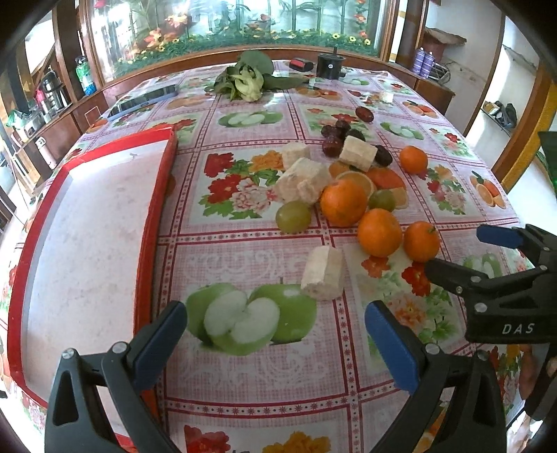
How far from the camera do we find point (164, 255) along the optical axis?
0.490 feet

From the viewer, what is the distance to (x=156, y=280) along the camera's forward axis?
138mm

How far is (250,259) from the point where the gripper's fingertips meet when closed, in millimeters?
33

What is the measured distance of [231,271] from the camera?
14.5 cm

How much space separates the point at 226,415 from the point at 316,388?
0.057m

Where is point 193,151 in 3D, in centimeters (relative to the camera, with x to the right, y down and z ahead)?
(-9.4, -10.1, 21.8)

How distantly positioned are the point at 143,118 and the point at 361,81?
49.8 cm

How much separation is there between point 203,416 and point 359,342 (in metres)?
0.110

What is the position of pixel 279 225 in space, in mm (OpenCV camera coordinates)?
(3, -10, 152)

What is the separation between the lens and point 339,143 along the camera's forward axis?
203 mm

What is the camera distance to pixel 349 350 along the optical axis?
0.117 meters

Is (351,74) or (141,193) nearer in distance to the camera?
(141,193)

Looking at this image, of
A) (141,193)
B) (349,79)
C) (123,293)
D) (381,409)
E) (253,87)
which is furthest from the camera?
(349,79)

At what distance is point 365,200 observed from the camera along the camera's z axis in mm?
148

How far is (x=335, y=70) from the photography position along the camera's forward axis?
368mm

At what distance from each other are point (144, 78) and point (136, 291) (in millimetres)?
1350

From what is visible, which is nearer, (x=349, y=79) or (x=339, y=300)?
(x=339, y=300)

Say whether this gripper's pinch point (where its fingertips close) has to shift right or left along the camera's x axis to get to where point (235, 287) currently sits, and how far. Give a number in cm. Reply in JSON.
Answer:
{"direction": "left", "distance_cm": 2.6}

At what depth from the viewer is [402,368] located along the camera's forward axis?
62mm

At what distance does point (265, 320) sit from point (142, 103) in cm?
46.2

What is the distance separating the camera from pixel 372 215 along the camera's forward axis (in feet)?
0.449

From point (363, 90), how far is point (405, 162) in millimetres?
297

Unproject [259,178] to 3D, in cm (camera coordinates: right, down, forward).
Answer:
(-1.5, -5.7, 19.3)

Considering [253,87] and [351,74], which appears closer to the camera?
[253,87]

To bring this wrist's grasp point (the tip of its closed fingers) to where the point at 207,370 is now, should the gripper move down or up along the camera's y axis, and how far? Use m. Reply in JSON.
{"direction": "down", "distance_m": 0.045}

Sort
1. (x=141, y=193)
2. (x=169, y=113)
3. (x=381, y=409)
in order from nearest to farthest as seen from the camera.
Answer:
(x=381, y=409), (x=141, y=193), (x=169, y=113)

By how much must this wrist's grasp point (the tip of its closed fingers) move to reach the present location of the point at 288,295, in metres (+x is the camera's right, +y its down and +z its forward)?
(0.009, 0.002, 0.006)
